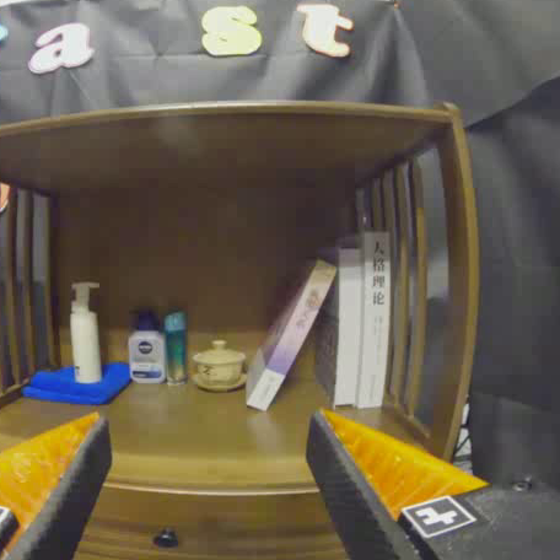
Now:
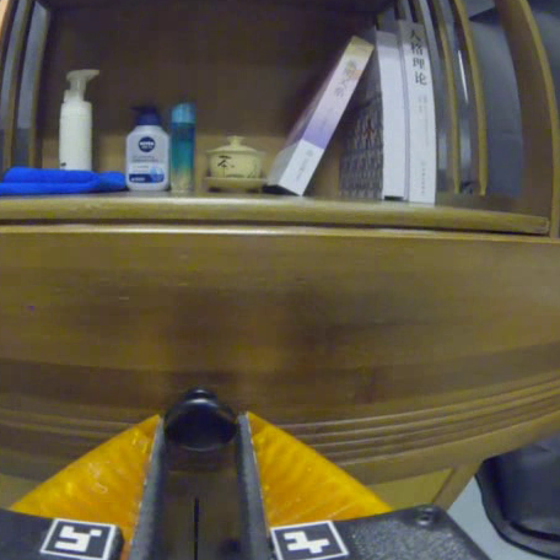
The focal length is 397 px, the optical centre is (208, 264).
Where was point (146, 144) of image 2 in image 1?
[145, 347]
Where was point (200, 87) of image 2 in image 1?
[190, 283]
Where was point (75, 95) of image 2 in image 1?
[81, 305]
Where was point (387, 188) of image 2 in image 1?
[339, 399]
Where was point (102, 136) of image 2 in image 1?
[108, 333]
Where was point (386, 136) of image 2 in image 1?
[341, 357]
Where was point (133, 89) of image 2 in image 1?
[131, 282]
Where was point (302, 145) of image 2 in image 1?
[266, 372]
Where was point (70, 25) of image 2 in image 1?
[70, 211]
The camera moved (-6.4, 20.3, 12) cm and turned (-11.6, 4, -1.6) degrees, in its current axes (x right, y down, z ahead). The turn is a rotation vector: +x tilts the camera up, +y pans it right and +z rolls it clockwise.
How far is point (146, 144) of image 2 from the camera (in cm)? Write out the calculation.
In image 1: (145, 347)
Lens distortion: too large to triangulate
Depth: about 51.3 cm
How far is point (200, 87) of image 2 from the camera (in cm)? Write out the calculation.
In image 1: (190, 283)
Lens distortion: too large to triangulate
Depth: about 52.8 cm
